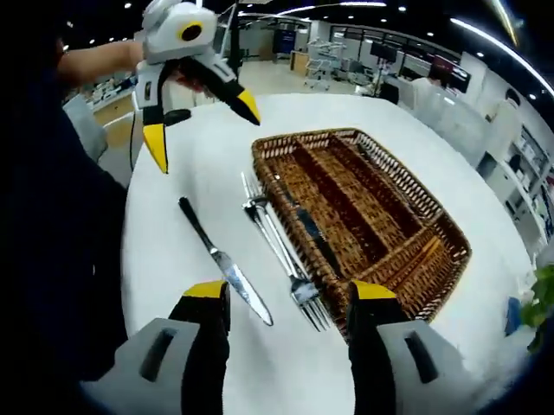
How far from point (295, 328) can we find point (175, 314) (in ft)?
0.47

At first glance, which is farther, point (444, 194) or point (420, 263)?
point (444, 194)

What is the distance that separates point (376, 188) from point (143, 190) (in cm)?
42.2

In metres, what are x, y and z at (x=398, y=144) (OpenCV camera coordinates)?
(0.332, -0.172, 0.456)

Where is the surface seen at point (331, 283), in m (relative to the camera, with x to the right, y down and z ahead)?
(0.040, 0.076, 0.156)

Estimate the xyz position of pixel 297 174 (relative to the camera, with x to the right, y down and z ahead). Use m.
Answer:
(0.016, -0.048, 0.313)

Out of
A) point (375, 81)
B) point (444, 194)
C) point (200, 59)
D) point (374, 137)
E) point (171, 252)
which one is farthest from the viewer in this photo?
point (375, 81)

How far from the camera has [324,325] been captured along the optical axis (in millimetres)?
165

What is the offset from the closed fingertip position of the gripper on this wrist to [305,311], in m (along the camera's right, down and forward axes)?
(0.009, 0.066, 0.047)

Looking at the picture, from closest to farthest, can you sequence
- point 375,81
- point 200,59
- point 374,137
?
point 200,59
point 374,137
point 375,81

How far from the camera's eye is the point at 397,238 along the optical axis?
9.39 inches

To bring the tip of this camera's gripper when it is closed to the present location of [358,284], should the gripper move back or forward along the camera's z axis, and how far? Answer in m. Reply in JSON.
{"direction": "back", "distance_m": 0.034}

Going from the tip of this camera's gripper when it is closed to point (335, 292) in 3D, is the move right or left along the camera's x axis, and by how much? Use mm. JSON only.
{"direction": "right", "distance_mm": 33}

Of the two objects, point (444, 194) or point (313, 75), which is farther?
point (313, 75)

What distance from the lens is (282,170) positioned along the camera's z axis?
0.32 metres

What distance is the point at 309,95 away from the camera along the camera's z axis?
2.108 ft

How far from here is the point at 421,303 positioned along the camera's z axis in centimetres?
17.0

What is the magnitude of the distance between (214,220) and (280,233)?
0.10 m

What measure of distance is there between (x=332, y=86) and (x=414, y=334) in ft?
14.98

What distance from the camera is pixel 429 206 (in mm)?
255

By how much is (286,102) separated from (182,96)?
3449mm

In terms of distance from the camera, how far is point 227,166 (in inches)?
12.58

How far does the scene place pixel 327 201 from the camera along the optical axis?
0.904ft

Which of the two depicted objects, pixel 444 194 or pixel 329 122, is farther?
pixel 329 122

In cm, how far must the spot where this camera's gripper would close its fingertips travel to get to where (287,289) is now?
8.0

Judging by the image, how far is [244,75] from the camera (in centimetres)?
374.6

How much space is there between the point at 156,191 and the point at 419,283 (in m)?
0.45
